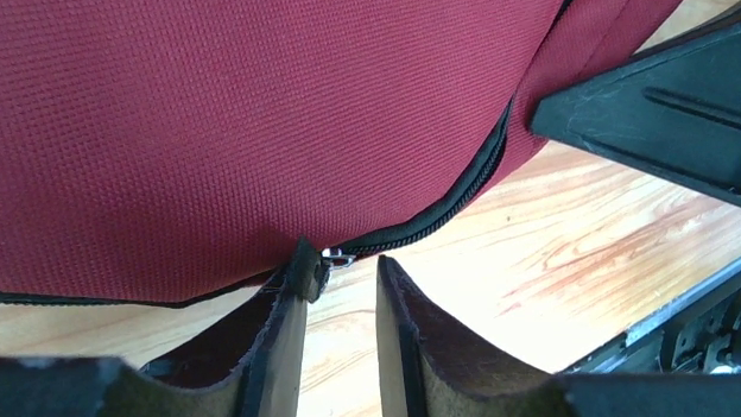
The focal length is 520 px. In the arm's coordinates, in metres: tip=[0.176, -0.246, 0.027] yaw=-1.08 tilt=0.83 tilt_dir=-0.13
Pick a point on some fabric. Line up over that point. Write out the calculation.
Fabric: pixel (147, 94)
Spot straight below the gripper: (335, 263)
Gap right in the image ≈ -0.051 m
Gap up in the image ≈ 0.049 m
Image right, in the arm's axes = (cos(yaw), sin(yaw)) = (cos(-1.08), sin(-1.08)) = (0.471, -0.882)
Image up, in the arm's axes = (-sin(yaw), cos(yaw)) = (0.882, 0.471)
Move = gap right · image right + gap up · image up = -0.051 · (0.471, -0.882) + 0.049 · (0.882, 0.471) = (0.019, 0.068) m
New position = tip + move = (0.176, -0.246) + (0.019, 0.068) = (0.195, -0.178) m
Length of the move = √(0.019² + 0.068²) = 0.071 m
Lined up to begin with (within 0.02 m)? 0.071 ≥ 0.02, so no
